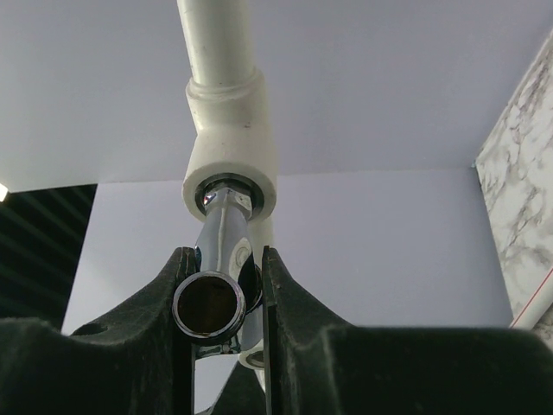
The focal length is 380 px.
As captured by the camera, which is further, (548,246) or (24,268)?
(24,268)

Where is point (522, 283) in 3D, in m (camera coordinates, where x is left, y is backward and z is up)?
(-0.409, -0.656, -0.127)

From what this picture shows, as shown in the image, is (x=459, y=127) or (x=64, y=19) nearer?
(x=64, y=19)

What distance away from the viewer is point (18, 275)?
2137mm

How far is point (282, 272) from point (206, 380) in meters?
0.701

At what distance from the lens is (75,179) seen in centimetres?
94.3

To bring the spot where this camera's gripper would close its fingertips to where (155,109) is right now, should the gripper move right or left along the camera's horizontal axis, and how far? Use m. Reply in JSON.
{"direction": "left", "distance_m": 0.220}

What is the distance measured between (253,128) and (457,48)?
0.581 meters

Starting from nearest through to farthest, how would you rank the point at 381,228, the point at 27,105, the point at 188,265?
the point at 188,265 < the point at 27,105 < the point at 381,228

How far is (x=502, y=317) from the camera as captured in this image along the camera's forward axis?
0.748 meters

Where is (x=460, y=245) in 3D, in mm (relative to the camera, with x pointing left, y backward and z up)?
(-387, -820, -81)

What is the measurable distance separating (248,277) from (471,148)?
0.844 m

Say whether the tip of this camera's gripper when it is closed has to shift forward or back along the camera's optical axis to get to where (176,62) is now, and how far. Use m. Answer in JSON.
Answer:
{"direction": "forward", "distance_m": 0.471}

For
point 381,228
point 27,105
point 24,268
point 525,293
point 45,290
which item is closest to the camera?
point 525,293

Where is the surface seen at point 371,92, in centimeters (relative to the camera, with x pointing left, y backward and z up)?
(-17.0, -69.0, 20.7)

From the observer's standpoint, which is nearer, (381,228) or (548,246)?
(548,246)

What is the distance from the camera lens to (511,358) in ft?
0.111

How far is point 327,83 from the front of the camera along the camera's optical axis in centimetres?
67.1

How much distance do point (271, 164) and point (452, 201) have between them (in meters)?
0.815

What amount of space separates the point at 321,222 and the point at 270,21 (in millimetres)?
456

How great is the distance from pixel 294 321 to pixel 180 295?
3.3cm

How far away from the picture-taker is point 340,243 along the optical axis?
0.843 m

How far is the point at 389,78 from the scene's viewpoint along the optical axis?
0.660 meters

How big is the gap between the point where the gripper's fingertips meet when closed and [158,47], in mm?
552

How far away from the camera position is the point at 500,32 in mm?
584

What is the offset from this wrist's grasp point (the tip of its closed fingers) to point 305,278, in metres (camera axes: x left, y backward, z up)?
(-0.078, -0.666, -0.134)

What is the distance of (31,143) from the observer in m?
0.806
